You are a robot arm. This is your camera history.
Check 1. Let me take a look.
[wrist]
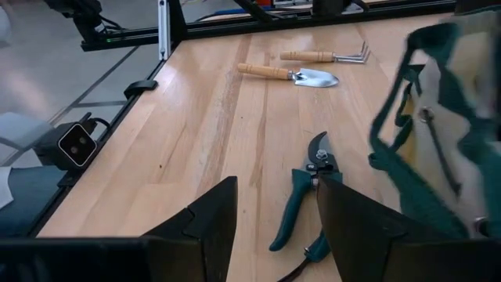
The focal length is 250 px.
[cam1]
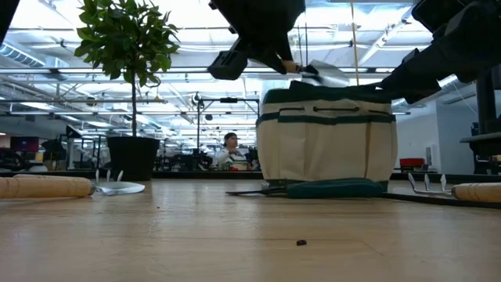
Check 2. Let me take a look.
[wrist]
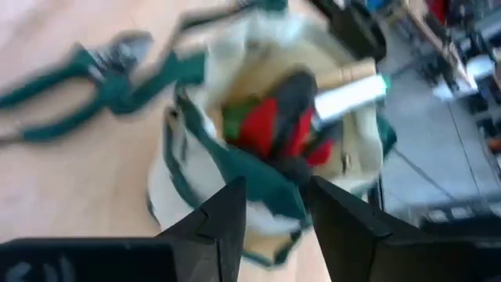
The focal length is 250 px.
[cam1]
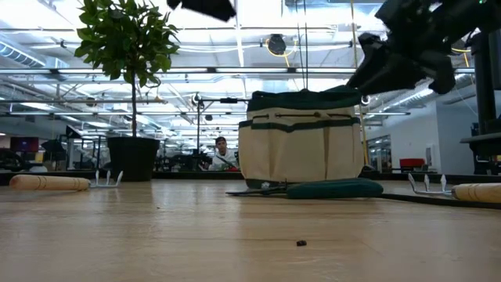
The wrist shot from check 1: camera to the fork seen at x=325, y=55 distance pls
Roughly 45.2 cm from the viewpoint.

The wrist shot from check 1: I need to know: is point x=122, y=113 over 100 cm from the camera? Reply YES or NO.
NO

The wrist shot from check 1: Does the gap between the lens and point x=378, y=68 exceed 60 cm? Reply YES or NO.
NO

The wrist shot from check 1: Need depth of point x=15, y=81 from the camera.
Point x=15, y=81 sits about 279.4 cm away.

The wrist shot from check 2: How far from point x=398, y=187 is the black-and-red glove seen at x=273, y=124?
About 260.9 cm apart.

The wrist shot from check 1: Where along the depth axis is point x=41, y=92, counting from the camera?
Maybe 250.9 cm.

